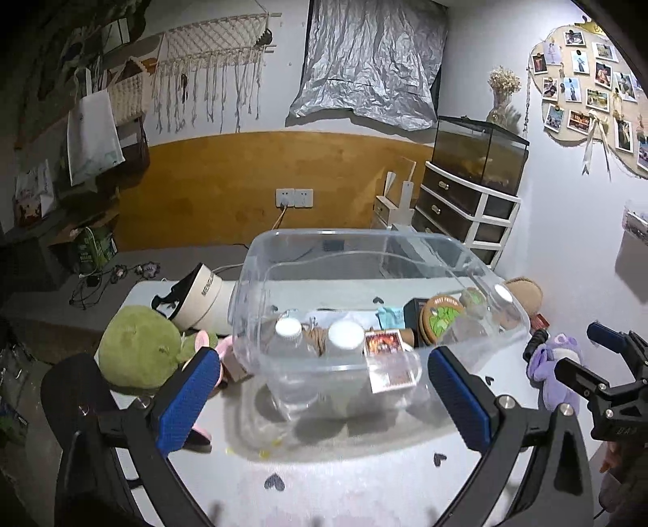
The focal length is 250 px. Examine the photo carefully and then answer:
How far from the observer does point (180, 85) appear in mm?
692

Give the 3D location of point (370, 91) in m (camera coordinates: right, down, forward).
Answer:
(0.212, -0.814, 0.845)

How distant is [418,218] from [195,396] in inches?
37.49

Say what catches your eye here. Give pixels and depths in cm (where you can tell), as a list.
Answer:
- green plush (138, 349): 30.5 cm
- beige cap (199, 300): 43.2 cm
- clear plastic bin (352, 260)
- socket (299, 199): 108.0 cm
- purple plush (552, 389)

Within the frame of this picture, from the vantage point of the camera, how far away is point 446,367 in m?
0.089

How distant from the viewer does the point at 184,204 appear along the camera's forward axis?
1011 mm

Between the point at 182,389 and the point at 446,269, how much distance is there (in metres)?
0.475

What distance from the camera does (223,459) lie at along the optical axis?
269mm

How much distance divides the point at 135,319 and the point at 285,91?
97.3 cm

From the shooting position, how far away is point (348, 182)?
105.8 centimetres

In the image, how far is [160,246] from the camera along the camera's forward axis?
1.108 meters

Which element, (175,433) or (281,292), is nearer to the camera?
(175,433)

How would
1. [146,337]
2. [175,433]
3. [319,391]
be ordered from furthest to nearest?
[146,337], [319,391], [175,433]

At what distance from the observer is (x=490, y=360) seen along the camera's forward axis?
434mm

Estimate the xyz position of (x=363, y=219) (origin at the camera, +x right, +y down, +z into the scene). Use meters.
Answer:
(0.204, -0.282, 1.168)

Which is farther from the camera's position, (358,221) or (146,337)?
(358,221)

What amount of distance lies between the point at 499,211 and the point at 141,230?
1.551 meters

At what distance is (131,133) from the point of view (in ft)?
2.428
